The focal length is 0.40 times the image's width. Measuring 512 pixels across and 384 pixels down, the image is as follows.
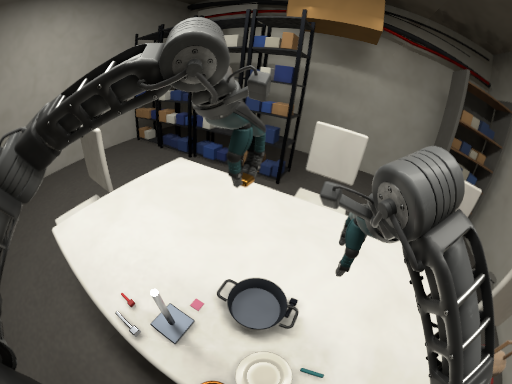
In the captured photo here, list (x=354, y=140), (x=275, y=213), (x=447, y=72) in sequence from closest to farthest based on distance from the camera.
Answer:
1. (x=275, y=213)
2. (x=354, y=140)
3. (x=447, y=72)

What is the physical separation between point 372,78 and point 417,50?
1139mm

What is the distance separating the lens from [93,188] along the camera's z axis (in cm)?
221.8

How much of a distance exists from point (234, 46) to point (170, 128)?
10.458 ft

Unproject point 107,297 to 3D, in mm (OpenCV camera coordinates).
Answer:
(-497, 353, 486)

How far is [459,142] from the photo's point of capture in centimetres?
175.1

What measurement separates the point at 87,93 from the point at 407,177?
30.6 centimetres

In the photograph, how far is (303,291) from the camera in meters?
0.63

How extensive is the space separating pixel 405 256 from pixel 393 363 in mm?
617

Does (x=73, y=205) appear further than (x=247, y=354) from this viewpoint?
Yes

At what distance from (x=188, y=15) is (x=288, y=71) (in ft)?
13.36

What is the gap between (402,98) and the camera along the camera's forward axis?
273.9 centimetres

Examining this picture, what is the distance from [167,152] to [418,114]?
4.72 metres

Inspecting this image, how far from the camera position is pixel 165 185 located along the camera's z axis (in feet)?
3.60

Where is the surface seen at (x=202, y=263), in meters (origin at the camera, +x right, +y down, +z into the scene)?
(-0.195, 0.261, 0.693)

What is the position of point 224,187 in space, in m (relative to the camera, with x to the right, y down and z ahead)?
(-0.180, -0.026, 1.149)

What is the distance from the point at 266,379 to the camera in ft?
1.21

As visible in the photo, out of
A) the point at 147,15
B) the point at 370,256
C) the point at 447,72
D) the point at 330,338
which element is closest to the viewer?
the point at 330,338

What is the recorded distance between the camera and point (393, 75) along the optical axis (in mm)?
2632

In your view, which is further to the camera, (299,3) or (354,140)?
(299,3)

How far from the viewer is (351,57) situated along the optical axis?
284.8cm

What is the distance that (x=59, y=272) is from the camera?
110.4 cm

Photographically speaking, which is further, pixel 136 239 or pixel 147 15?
pixel 147 15
